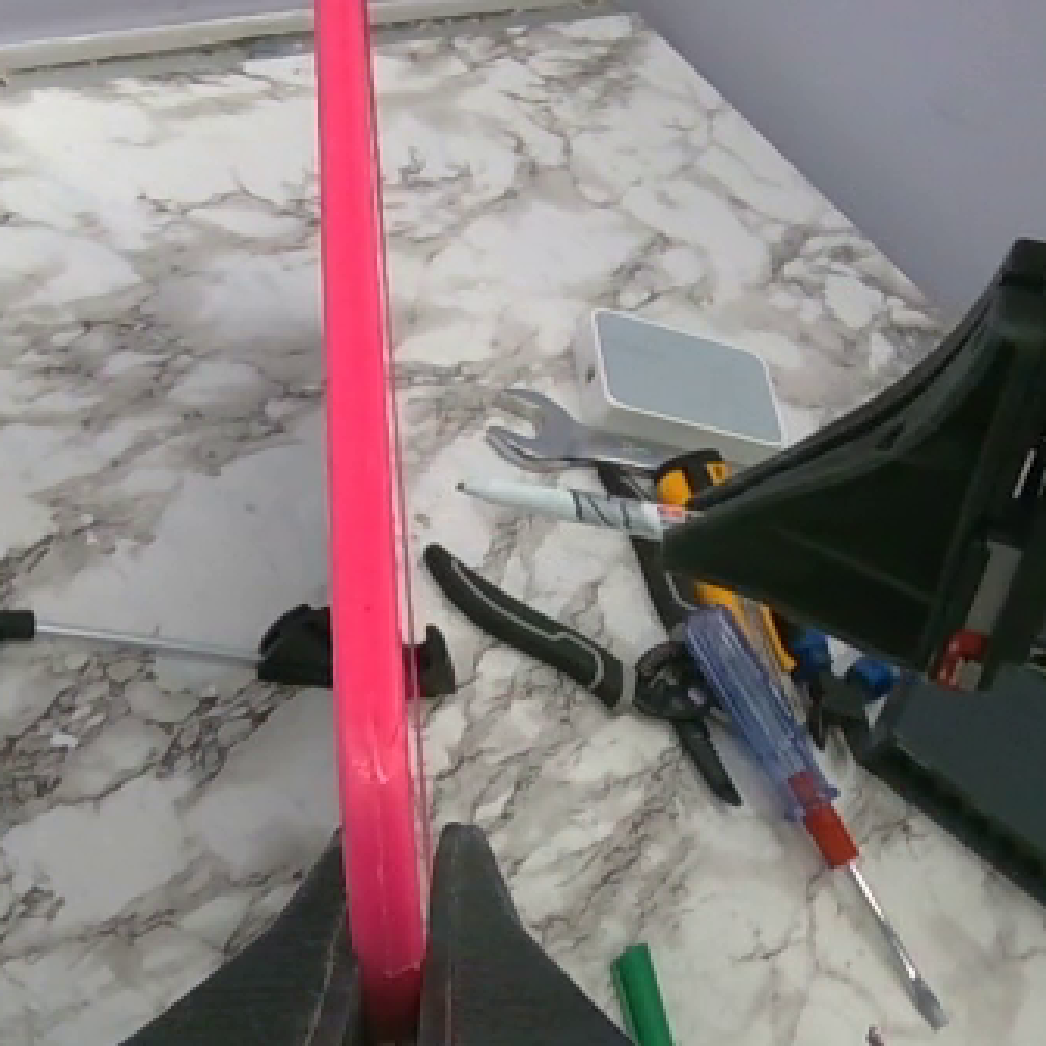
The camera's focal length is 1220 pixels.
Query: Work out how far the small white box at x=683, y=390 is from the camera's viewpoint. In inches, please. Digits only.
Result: 23.6
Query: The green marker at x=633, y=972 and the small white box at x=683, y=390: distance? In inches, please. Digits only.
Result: 11.9
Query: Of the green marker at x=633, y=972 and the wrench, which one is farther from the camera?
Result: wrench
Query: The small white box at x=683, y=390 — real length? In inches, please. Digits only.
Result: 4.2
